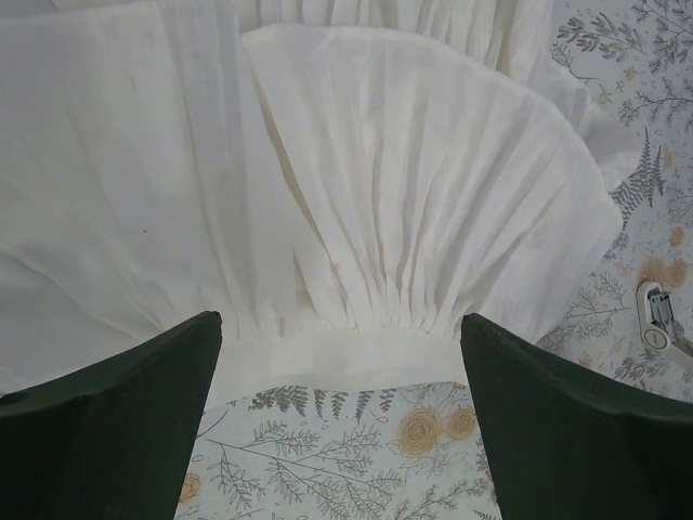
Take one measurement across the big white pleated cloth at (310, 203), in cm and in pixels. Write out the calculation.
Real size ≈ 21.3 cm
Opposite edges: (310, 27), (310, 385)
Size in the image = 385 − 27 = 358 px
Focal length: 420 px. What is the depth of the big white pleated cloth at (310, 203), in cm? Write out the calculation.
Distance from the camera = focal length × real size / size in the image = 420 × 21.3 / 358 = 25.0 cm
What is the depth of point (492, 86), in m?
0.28
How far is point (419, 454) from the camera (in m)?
0.33
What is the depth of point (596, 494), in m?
0.07
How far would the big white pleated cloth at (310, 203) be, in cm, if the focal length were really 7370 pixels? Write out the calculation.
Distance from the camera = focal length × real size / size in the image = 7370 × 21.3 / 358 = 438.5 cm
